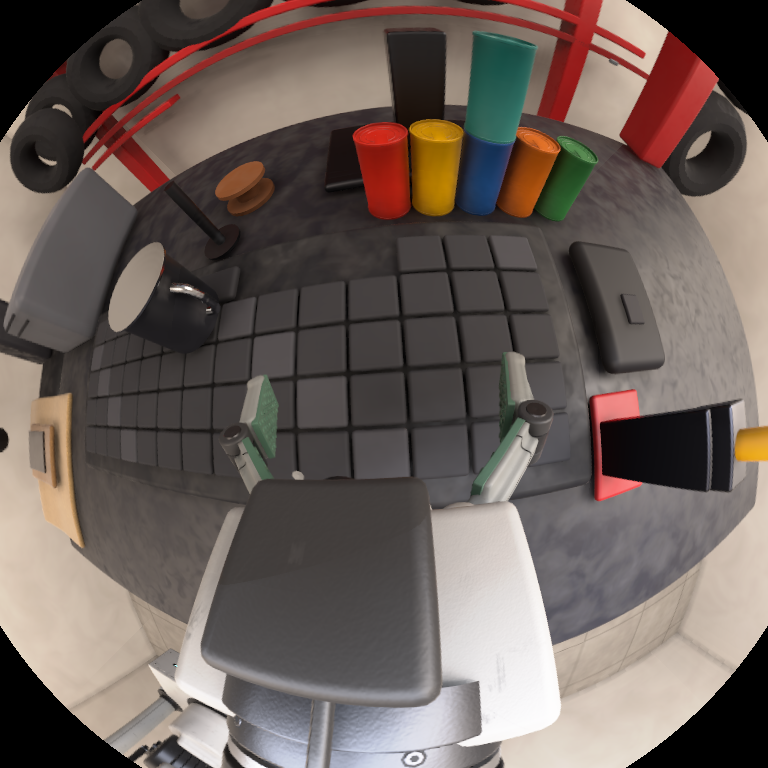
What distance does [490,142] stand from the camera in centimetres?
18.6

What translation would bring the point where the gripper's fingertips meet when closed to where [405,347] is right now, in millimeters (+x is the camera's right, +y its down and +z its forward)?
(21, -32, 95)

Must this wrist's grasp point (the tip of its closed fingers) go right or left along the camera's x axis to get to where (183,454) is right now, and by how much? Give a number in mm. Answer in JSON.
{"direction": "left", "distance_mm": 236}

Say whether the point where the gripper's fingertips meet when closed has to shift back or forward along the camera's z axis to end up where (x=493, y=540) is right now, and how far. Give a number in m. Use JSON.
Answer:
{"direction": "back", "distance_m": 0.110}

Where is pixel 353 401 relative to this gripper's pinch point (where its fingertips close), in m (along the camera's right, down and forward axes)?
(-0.027, 0.018, 0.088)

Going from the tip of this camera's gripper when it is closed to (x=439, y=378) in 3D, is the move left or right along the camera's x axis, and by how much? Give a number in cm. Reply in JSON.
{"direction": "right", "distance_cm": 5.0}

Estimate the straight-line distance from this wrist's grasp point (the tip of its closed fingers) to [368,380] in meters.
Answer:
0.091

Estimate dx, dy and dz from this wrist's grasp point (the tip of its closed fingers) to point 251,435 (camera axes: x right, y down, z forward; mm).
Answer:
(-60, 26, -44)

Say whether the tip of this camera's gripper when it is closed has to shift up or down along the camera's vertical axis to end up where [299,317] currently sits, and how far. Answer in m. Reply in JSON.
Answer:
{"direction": "up", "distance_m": 0.066}

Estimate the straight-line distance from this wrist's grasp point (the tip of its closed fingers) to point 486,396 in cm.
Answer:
12.1

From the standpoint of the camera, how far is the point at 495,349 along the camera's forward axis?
0.791 feet

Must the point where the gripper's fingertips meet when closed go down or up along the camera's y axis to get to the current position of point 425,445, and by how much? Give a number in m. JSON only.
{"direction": "down", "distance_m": 0.056}

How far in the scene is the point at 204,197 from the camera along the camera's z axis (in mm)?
379

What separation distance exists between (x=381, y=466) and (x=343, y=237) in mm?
256

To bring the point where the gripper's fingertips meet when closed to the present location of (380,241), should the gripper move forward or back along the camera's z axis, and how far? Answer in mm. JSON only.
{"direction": "forward", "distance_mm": 124}

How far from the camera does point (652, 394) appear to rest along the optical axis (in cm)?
23.8

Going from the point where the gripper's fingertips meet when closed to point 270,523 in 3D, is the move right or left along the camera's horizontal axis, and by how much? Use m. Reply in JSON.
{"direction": "left", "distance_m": 0.017}

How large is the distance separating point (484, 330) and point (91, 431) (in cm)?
64.1

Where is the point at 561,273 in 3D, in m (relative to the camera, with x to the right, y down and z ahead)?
(0.227, -0.141, 0.278)

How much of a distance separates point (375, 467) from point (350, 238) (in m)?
0.252
